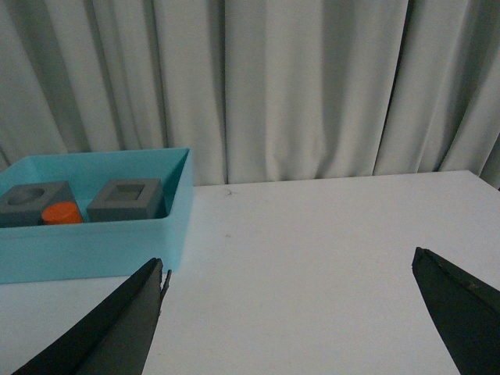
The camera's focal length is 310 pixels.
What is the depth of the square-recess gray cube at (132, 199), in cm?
48.9
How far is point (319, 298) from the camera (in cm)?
41.8
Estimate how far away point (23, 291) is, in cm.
43.8
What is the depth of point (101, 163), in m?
0.60
